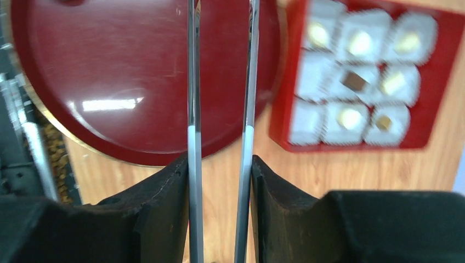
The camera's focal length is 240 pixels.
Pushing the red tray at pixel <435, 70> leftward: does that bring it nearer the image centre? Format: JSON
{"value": "yes"}
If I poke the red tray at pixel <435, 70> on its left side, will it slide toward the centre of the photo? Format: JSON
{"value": "no"}
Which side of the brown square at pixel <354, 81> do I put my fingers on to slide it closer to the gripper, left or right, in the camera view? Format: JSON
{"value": "right"}
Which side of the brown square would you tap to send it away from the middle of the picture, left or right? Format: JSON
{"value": "left"}
